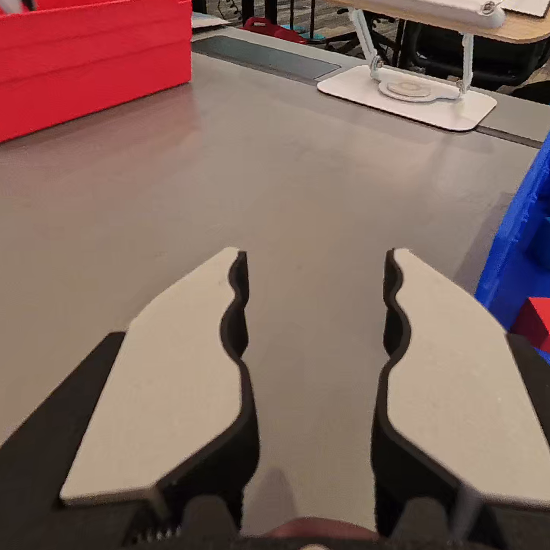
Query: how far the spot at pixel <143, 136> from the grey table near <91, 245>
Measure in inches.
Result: 7.3 in
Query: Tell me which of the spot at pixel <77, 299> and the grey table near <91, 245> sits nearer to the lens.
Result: The spot at pixel <77, 299>
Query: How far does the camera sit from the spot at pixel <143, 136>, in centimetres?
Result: 45.7 cm
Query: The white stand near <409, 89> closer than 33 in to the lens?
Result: Yes
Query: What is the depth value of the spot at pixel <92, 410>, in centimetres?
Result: 7.7 cm
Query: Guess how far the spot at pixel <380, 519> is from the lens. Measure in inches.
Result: 6.9 in
